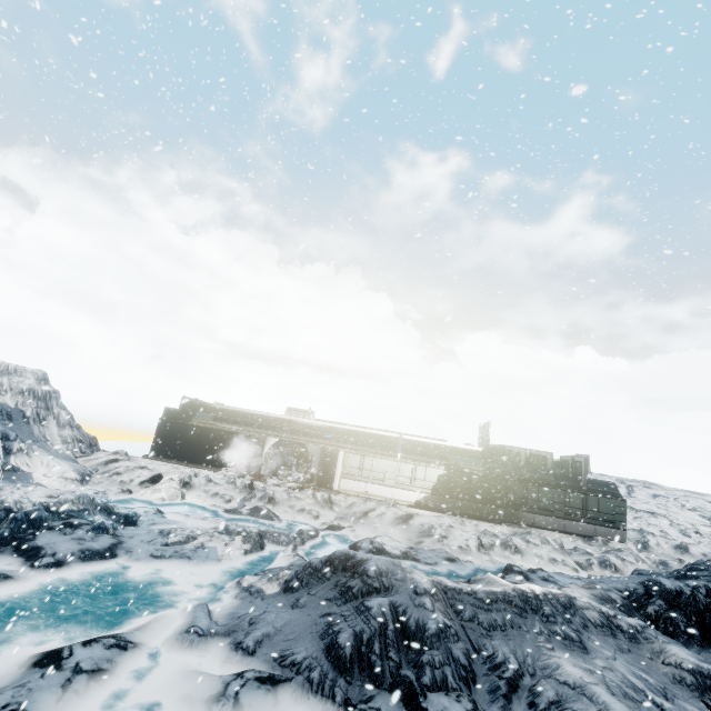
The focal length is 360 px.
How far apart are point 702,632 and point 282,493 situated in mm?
17828

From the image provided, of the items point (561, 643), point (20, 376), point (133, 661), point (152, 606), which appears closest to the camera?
point (133, 661)

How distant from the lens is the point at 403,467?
24.2 meters

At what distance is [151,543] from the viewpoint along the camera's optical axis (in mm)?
11781

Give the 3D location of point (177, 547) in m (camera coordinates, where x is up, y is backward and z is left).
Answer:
(-6.38, -11.84, 5.94)

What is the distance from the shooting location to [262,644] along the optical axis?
7.34m

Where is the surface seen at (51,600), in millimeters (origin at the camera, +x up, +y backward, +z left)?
(-5776, -8383, 7165)

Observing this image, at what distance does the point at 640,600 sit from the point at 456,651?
9223 mm

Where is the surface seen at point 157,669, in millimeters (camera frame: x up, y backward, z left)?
(-5849, -6625, 3696)

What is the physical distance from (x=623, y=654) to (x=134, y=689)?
10.4 m

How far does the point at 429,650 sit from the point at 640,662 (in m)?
5.44

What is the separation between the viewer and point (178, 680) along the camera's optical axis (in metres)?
6.25

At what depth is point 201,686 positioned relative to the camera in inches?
243

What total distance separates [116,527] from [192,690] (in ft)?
28.1

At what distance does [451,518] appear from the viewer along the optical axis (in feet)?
70.5

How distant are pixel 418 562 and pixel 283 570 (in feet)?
22.6

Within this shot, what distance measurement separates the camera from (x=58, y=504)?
11648 millimetres

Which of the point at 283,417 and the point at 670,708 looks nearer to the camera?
the point at 670,708

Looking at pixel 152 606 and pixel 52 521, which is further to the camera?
pixel 52 521

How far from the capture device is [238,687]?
612cm

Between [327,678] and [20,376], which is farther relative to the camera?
[20,376]

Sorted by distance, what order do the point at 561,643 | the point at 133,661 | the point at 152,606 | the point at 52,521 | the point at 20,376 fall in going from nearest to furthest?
the point at 133,661, the point at 561,643, the point at 152,606, the point at 52,521, the point at 20,376

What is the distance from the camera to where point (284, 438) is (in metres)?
25.9
